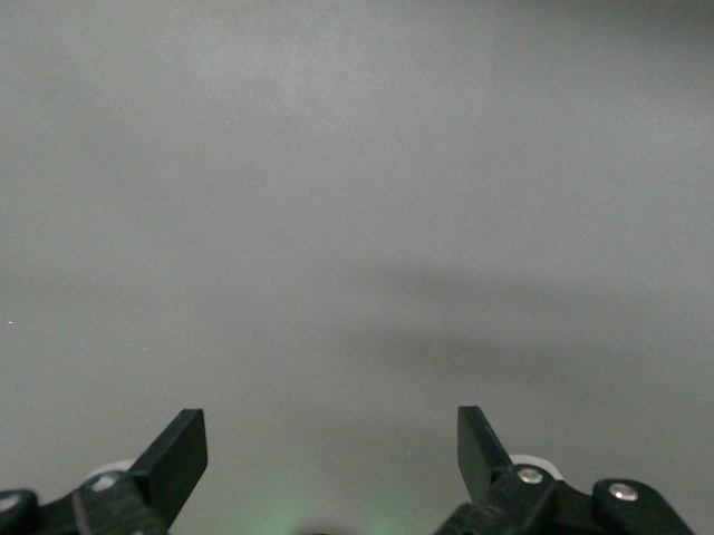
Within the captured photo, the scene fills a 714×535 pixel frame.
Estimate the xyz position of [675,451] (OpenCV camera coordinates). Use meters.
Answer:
(0.421, 0.240, 0.572)

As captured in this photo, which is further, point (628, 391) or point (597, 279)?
point (628, 391)

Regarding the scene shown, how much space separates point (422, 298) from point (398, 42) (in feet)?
0.951

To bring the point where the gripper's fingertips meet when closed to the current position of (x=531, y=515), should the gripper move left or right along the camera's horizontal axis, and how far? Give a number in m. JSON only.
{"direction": "right", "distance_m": 0.047}

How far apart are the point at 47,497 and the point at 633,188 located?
0.916m

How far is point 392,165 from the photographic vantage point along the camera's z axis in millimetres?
495

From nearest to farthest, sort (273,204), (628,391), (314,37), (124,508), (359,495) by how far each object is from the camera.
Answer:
1. (124,508)
2. (314,37)
3. (273,204)
4. (628,391)
5. (359,495)

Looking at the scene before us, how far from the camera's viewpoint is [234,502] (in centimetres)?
63.8

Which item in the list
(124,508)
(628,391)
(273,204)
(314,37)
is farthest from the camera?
(628,391)

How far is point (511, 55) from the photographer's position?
457 mm

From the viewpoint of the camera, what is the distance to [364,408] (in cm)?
58.2

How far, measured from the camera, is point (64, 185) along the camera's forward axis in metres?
0.524

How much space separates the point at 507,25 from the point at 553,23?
4.8 centimetres

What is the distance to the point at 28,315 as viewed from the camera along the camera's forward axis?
57.4 cm

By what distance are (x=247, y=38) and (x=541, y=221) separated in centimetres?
38.9

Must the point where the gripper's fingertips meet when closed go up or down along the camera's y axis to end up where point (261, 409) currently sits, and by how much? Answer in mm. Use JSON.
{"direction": "down", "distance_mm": 126}

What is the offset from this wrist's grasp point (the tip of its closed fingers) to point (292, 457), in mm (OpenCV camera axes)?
(-85, 200, 446)

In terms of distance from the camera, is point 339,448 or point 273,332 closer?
point 273,332

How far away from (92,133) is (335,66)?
0.297 meters

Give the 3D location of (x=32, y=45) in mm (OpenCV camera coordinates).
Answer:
(-368, -255, 483)

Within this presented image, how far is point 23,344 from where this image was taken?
58.6cm

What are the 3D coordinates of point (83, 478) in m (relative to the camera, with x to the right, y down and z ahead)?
(-0.415, 0.309, 0.641)

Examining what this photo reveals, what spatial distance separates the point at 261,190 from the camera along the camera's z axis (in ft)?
1.677

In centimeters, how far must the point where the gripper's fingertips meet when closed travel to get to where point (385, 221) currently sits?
37.1

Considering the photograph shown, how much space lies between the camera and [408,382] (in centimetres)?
56.8

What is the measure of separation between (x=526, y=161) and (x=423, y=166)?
0.377ft

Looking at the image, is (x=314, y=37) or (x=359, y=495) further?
(x=359, y=495)
